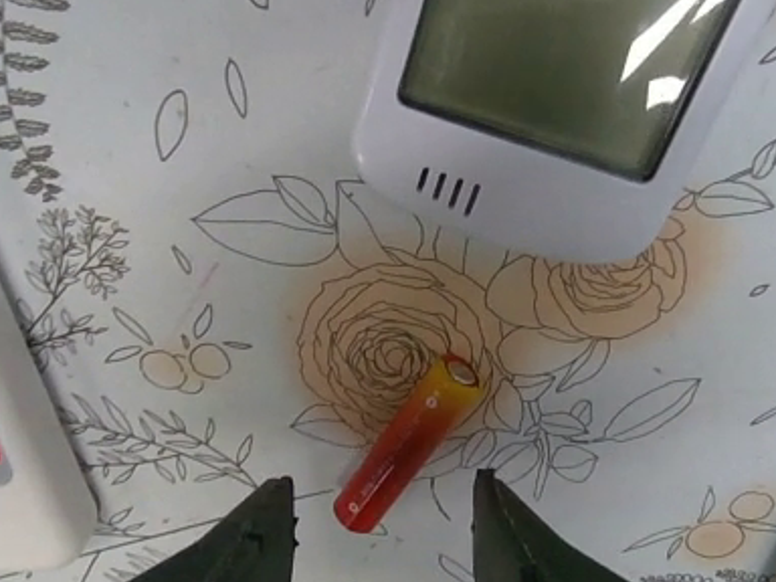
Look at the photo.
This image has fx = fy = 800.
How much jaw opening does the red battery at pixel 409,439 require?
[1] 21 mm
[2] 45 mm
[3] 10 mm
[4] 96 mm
3
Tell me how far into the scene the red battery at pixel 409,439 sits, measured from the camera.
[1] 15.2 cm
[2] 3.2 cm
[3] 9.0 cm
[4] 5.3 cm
1
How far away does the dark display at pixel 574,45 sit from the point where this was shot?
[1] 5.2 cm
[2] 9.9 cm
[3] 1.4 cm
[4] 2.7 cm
2
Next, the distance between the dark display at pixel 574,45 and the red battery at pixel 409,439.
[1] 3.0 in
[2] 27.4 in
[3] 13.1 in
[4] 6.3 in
1
